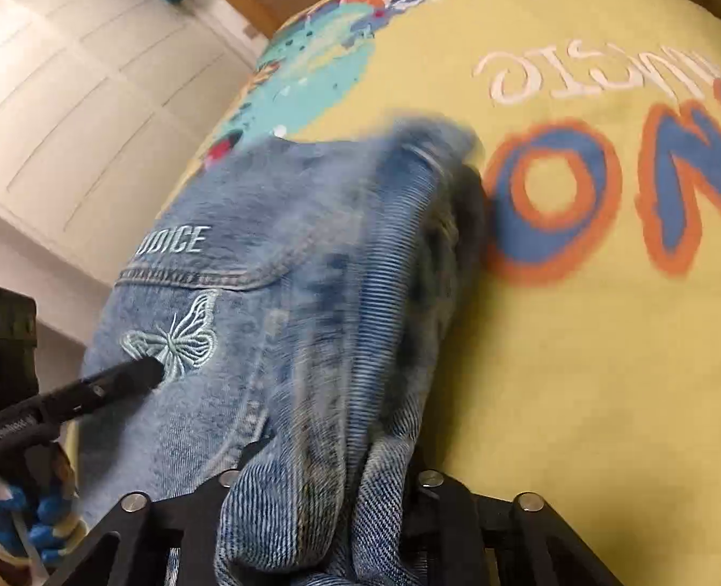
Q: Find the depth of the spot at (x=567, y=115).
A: 15.5cm from the camera.
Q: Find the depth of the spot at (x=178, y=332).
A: 14.0cm from the camera.
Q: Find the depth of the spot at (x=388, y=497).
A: 6.8cm from the camera.
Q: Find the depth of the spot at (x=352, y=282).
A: 8.9cm from the camera.
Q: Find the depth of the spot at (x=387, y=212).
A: 9.4cm from the camera.
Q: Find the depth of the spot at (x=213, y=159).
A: 55.7cm from the camera.
